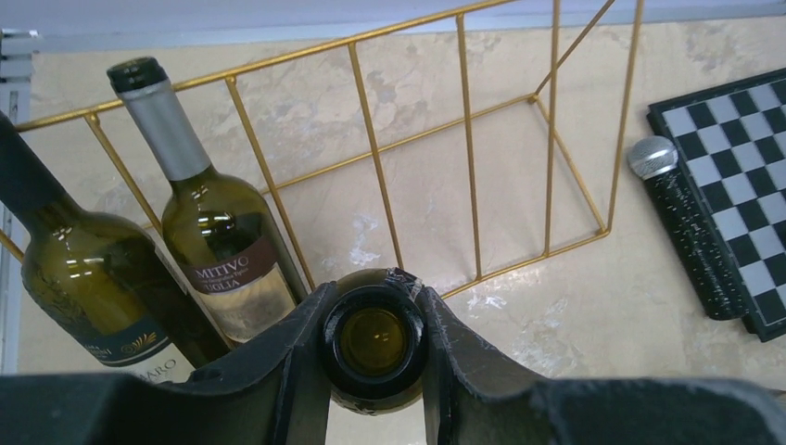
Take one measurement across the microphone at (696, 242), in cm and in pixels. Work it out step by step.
True size ≈ 23.2 cm
Edge pixels: (643, 139), (736, 318)
Apparent size = √((736 - 643)² + (318 - 139)²) = 202 px
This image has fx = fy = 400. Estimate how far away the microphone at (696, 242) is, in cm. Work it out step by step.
Distance = focal length · true size / apparent size = 400 · 23.2 / 202 = 45.9 cm
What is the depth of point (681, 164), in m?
0.503
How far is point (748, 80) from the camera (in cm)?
54.7
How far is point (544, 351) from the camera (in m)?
0.449
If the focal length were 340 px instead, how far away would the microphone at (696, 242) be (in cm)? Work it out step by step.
Distance = focal length · true size / apparent size = 340 · 23.2 / 202 = 39.0 cm
